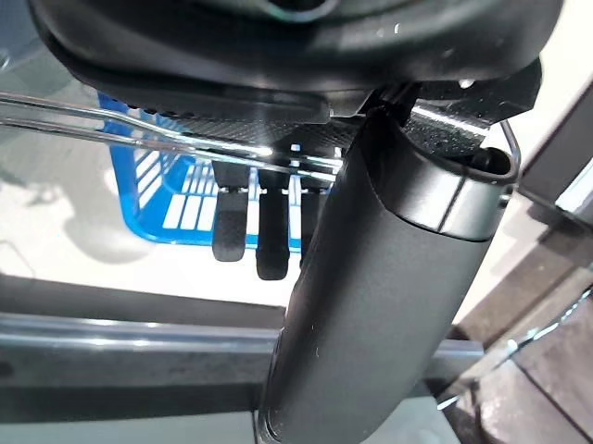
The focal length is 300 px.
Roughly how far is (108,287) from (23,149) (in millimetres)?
335

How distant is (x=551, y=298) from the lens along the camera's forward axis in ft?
3.35

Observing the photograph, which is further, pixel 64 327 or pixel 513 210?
pixel 513 210

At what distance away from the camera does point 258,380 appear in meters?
0.81

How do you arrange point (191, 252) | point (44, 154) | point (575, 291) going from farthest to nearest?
point (575, 291) > point (191, 252) > point (44, 154)

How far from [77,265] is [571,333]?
62.28 inches

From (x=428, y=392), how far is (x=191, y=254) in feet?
3.69

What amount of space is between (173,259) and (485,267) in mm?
1037

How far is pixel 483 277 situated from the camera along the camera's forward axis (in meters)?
1.11

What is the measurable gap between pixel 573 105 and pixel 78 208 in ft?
3.83

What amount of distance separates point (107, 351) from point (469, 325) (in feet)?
4.15

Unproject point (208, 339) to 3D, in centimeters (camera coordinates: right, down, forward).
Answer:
(-21.9, 28.7, 70.7)

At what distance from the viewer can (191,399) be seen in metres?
0.77

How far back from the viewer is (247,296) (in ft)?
2.71

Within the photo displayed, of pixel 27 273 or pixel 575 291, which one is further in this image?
pixel 575 291

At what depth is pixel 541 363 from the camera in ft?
3.65

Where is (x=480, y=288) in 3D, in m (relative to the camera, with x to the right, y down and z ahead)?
(0.689, 0.274, 1.153)

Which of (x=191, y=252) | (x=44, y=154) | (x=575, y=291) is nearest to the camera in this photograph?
(x=44, y=154)

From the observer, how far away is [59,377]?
60.0cm

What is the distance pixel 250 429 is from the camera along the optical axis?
0.88m

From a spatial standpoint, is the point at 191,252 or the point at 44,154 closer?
the point at 44,154

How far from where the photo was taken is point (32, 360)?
0.56 meters

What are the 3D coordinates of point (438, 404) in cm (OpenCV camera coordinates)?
(58.7, 80.5, 127.9)
